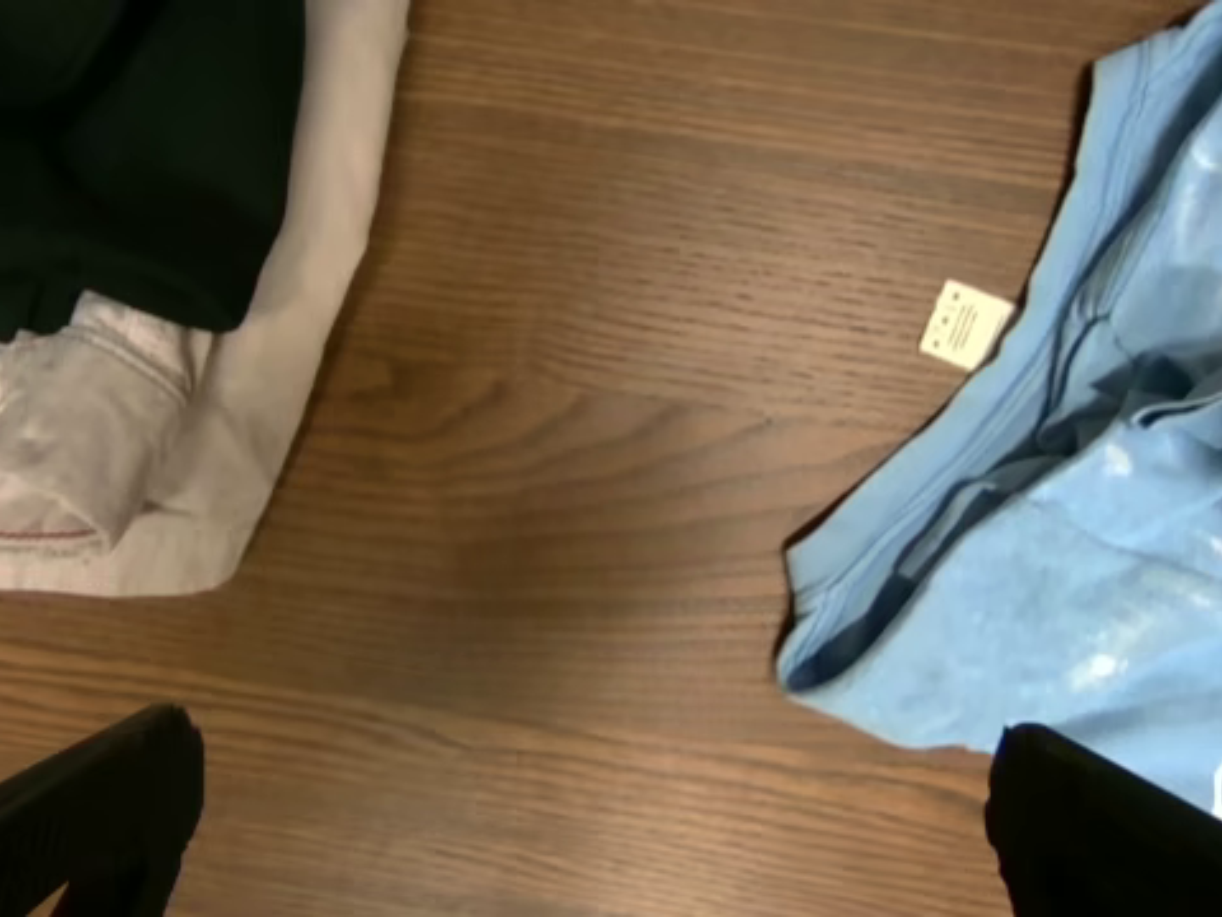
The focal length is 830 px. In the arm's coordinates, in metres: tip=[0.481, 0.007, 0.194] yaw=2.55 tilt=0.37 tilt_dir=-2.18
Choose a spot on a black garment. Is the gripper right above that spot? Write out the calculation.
Black garment: pixel (42, 141)
Where the gripper would land: (595, 506)
Offset right in the image ≈ -0.113 m
Offset up in the image ≈ 0.090 m
Image right, in the arm's axes = (cos(yaw), sin(yaw)) = (cos(2.55), sin(2.55)) = (-0.830, 0.558)
Image up, in the arm's axes = (-sin(yaw), cos(yaw)) = (-0.558, -0.830)
Move = offset right × image right + offset up × image up = -0.113 × (-0.830, 0.558) + 0.090 × (-0.558, -0.830) = (0.044, -0.138) m
New position = tip + move = (0.481, 0.007) + (0.044, -0.138) = (0.525, -0.131) m
Distance to move = √(0.044² + (-0.138)²) = 0.145 m
Lined up (within 0.02 m)? 0.145 ≥ 0.02, so no
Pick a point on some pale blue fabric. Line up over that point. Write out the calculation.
Pale blue fabric: pixel (1111, 569)
Where the gripper would land: (595, 506)
Offset right in the image ≈ 0.170 m
Offset up in the image ≈ -0.016 m
Image right, in the arm's axes = (cos(yaw), sin(yaw)) = (cos(2.55), sin(2.55)) = (-0.830, 0.558)
Image up, in the arm's axes = (-sin(yaw), cos(yaw)) = (-0.558, -0.830)
Move = offset right × image right + offset up × image up = 0.170 × (-0.830, 0.558) + (-0.016) × (-0.558, -0.830) = (-0.132, 0.108) m
New position = tip + move = (0.481, 0.007) + (-0.132, 0.108) = (0.349, 0.115) m
Distance to move = √((-0.132)² + 0.108²) = 0.171 m
Lined up to begin with (within 0.02 m)? 0.171 ≥ 0.02, so no
